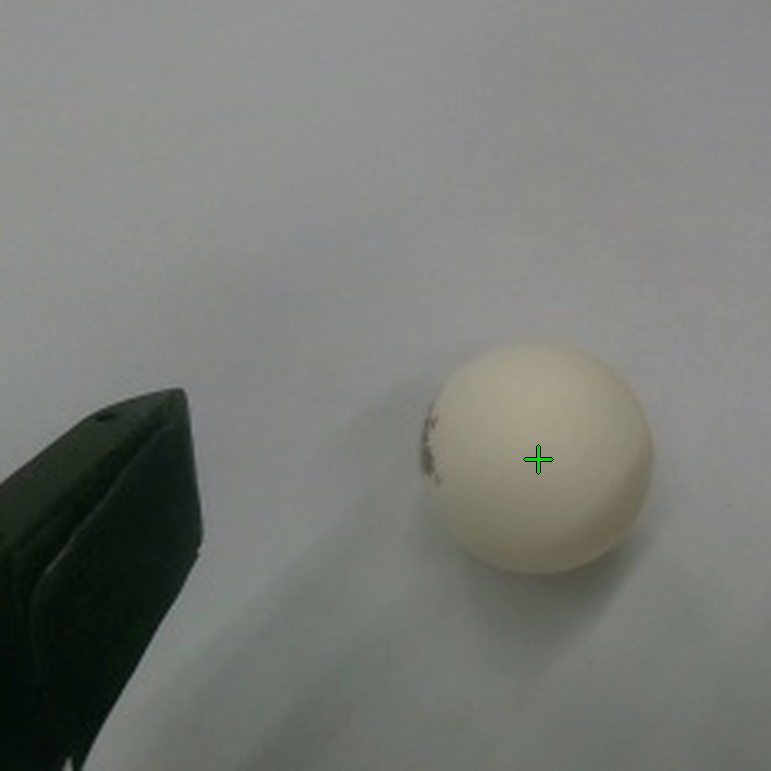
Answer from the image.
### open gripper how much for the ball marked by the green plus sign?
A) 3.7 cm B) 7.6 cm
A)

